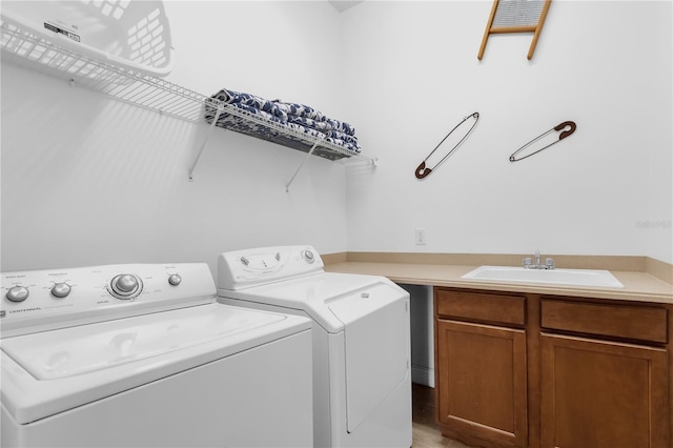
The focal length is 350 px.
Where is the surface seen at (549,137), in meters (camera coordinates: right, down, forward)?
(1.26, -0.51, 2.07)

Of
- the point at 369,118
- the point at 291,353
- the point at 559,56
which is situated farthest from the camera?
the point at 369,118

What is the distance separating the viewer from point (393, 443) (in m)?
1.53

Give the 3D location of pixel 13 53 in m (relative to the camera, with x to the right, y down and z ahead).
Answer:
(-1.01, -0.53, 1.08)

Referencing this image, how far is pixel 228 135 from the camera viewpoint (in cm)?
185

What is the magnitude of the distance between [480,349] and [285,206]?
4.40ft

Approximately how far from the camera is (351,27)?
2809mm

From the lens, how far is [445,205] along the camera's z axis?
2.40 m

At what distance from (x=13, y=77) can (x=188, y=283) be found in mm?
875

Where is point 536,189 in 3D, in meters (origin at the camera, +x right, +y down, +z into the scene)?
(1.21, -0.21, 2.10)

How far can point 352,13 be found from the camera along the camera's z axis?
110 inches

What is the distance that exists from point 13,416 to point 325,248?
203 cm

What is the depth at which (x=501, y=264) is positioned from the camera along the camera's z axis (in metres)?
2.19

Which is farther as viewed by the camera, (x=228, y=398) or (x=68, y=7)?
(x=68, y=7)

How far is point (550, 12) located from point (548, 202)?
1.12m

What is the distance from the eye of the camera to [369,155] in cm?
273

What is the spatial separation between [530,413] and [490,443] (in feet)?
0.93

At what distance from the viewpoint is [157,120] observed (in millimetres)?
1529

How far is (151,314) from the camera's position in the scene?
45.8 inches

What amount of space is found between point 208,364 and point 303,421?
1.32 feet

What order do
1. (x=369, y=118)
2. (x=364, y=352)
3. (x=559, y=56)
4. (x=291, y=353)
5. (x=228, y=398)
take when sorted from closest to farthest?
1. (x=228, y=398)
2. (x=291, y=353)
3. (x=364, y=352)
4. (x=559, y=56)
5. (x=369, y=118)

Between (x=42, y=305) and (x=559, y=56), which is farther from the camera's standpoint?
(x=559, y=56)

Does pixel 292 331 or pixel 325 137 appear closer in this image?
pixel 292 331
